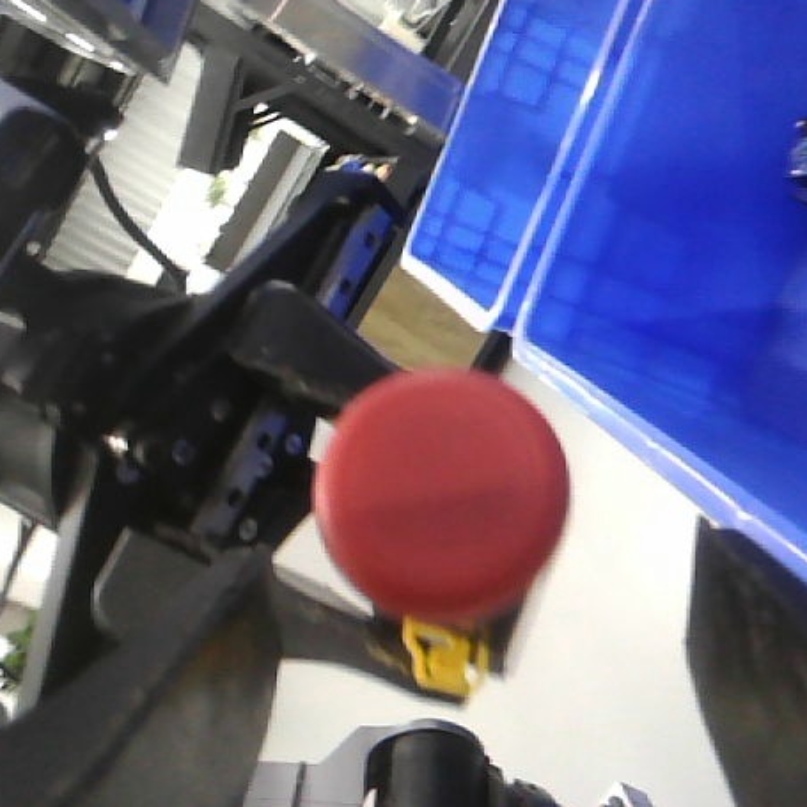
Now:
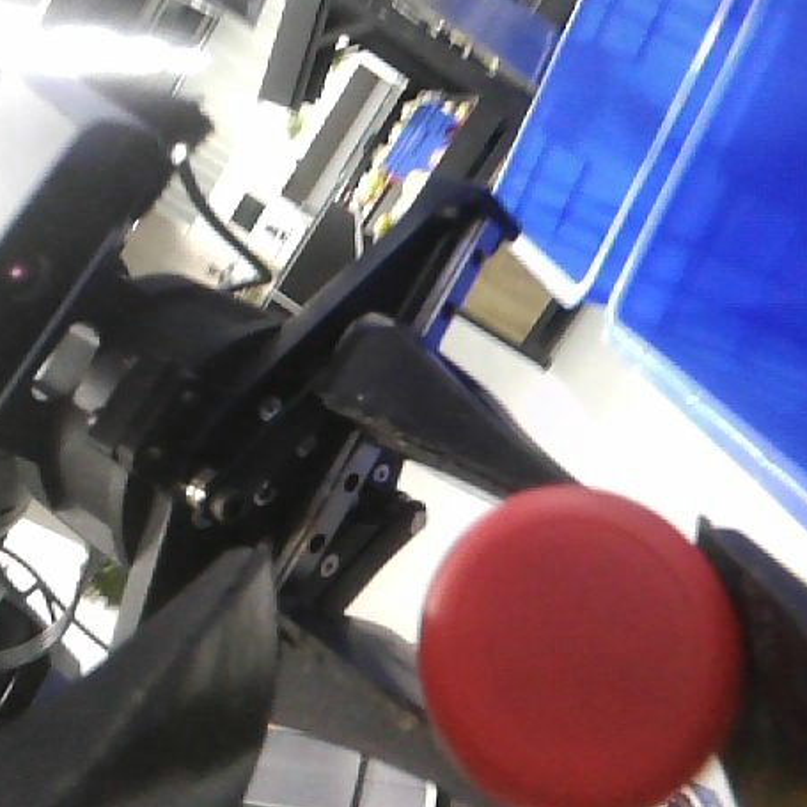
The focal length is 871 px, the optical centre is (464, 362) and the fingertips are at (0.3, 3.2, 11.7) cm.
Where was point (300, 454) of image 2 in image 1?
[215, 418]
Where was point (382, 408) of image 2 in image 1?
[284, 358]
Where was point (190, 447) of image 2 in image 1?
[112, 406]
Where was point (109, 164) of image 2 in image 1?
[29, 147]
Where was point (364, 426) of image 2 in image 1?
[270, 378]
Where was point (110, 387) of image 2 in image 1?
[35, 359]
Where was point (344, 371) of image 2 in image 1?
[250, 329]
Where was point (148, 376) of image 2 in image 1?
[69, 343]
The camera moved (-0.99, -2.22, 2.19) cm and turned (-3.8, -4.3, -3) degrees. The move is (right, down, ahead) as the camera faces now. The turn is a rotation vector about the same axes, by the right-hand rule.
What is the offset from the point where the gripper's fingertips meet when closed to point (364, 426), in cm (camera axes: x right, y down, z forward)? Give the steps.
Match in image 1: (270, 378)
Lens distortion: small
Corrected for the turn = (270, 378) rotated by (3.8, 4.3, 3) degrees = (338, 312)
Disparity in y = 312 − 426 = -114 px
Pixels from centre = 312 − 362 = -50 px
Depth = (focal length × move down − pixels from centre × move ahead) / disparity = (871 × (-2.22) − (-50) × 2.19) / (-114) = (-1933.62 − (-109.5)) / (-114) = -1824.12 / (-114) = 16.0 cm
Right of the camera = (x − centre x) × depth / focal length = (364 − 464) × 16.0 / 871 = -1.8 cm
Down from the camera = (y − centre y) × depth / focal length = (426 − 362) × 16.0 / 871 = 1.2 cm
Offset = (right, down, depth) − fingertips = (-1.8, 1.2, 16.0) − (0.3, 3.2, 11.7) = (-2.1, -2.0, 4.3) cm
Between the fingers? no
